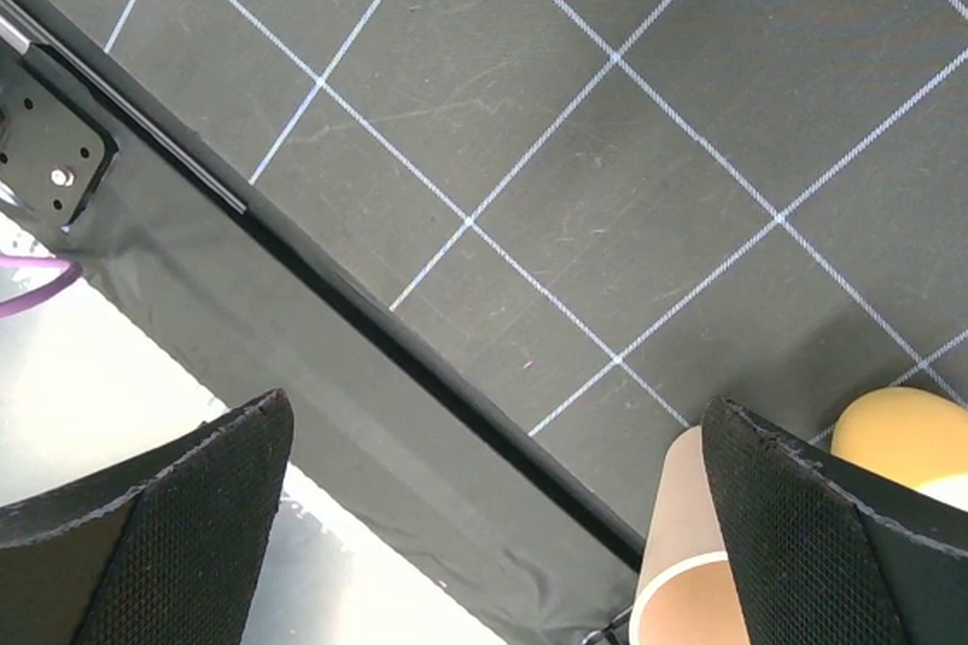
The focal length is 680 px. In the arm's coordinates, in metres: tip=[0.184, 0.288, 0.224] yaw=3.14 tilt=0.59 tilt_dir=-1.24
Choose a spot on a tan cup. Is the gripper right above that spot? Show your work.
Tan cup: at (687, 630)
Going straight down, the gripper lands at: (590, 230)
Error right in the image ≈ 0.060 m
Error up in the image ≈ -0.162 m
Image right, in the arm's axes = (cos(yaw), sin(yaw)) = (cos(3.14), sin(3.14)) = (-1.000, 0.002)
Image up, in the arm's axes = (-sin(yaw), cos(yaw)) = (-0.002, -1.000)
Move = error right · image right + error up · image up = 0.060 · (-1.000, 0.002) + (-0.162) · (-0.002, -1.000) = (-0.060, 0.162) m
Goal = tip + move = (0.184, 0.288) + (-0.060, 0.162) = (0.124, 0.450) m
Distance to move = √((-0.060)² + 0.162²) = 0.173 m
Lined up (within 0.02 m)? 0.173 ≥ 0.02, so no
